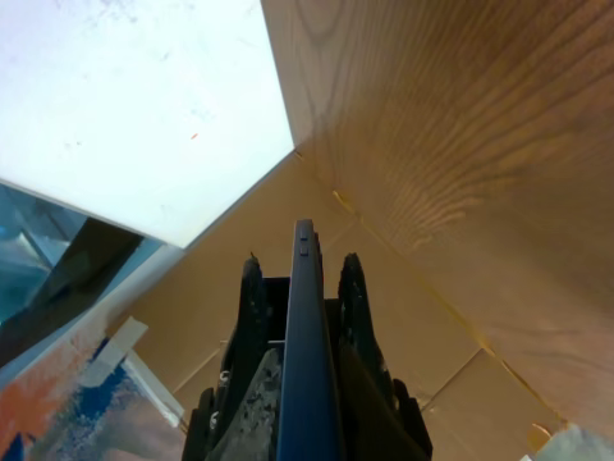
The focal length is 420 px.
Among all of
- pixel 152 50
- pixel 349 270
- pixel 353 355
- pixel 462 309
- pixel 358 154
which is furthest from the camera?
pixel 462 309

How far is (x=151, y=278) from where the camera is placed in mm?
930

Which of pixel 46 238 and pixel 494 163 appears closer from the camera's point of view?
pixel 494 163

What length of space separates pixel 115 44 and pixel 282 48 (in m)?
0.22

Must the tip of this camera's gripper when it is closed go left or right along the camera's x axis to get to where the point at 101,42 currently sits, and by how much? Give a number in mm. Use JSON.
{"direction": "left", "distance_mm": 192}

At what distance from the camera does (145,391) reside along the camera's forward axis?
2.920 ft

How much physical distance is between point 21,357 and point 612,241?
107.9 centimetres

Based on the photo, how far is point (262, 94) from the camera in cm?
66.9

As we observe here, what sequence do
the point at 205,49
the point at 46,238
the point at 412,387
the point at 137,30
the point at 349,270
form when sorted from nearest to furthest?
1. the point at 349,270
2. the point at 137,30
3. the point at 205,49
4. the point at 46,238
5. the point at 412,387

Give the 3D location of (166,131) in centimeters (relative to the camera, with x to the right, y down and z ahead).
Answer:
(-19.3, -13.6, 56.4)

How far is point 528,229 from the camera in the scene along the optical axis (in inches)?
15.58

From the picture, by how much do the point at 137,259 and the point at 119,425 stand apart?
1.175ft

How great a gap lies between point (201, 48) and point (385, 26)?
24.7 cm

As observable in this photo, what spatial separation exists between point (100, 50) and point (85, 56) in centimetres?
1.6

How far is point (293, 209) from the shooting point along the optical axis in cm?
95.6

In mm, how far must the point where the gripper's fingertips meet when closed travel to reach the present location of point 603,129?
248

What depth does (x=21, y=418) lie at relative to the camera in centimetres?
88.0

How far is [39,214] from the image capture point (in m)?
0.61

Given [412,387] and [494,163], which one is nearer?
[494,163]

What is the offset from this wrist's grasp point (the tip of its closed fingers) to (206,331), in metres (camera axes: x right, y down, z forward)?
(-0.219, 0.187, 0.815)

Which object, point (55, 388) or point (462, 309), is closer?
point (462, 309)

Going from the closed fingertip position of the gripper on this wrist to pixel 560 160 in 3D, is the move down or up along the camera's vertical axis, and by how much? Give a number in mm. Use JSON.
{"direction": "up", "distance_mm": 83}

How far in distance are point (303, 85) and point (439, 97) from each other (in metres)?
0.28

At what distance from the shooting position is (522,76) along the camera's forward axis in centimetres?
26.1

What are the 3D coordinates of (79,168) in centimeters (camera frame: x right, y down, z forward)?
(-27.8, -7.6, 50.0)

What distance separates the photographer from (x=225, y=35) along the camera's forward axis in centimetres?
49.7

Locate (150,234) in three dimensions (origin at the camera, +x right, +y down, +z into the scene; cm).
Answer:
(-29.6, 0.8, 77.5)
